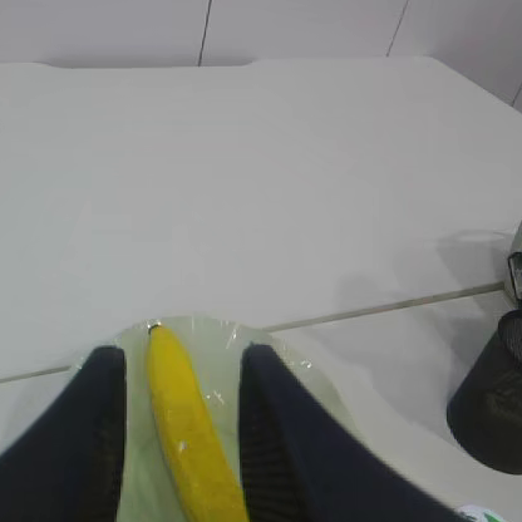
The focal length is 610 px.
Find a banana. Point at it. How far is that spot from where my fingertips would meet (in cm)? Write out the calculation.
Where the fingertips would meet: at (185, 391), depth ≈ 12.0 cm
Banana: at (210, 492), depth ≈ 40.4 cm
Ahead = object depth - fingertip depth = 40.4 - 12.0 = 28.4 cm
Right of the fingertips ≈ 2.1 cm
Down from the fingertips ≈ 14.0 cm
Total distance = √(ahead² + right² + down²) = √(28.4² + 2.1² + 14.0²) = 31.7 cm
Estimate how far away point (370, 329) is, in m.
0.61
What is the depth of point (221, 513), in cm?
39.0
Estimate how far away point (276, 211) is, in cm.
74.5
